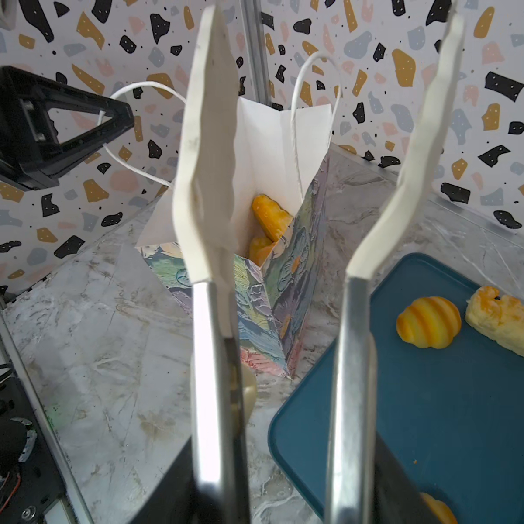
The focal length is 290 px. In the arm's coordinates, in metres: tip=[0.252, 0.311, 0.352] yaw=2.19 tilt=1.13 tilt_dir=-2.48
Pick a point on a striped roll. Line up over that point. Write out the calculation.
Striped roll: pixel (429, 322)
Where the gripper would land: (309, 485)
Error right in the picture ≈ 0.173 m
Error up in the picture ≈ 0.171 m
Picture right, in the arm's axes = (cos(yaw), sin(yaw)) = (cos(2.19), sin(2.19)) = (-0.580, 0.814)
Picture up, in the arm's axes = (-sin(yaw), cos(yaw)) = (-0.814, -0.580)
Move = error right · picture right + error up · picture up = 0.173 · (-0.580, 0.814) + 0.171 · (-0.814, -0.580) = (-0.240, 0.042) m
Goal = tip + move = (0.252, 0.311) + (-0.240, 0.042) = (0.012, 0.353) m
Distance to move = √((-0.240)² + 0.042²) = 0.244 m
Lined up to begin with (within 0.02 m)? 0.244 ≥ 0.02, so no
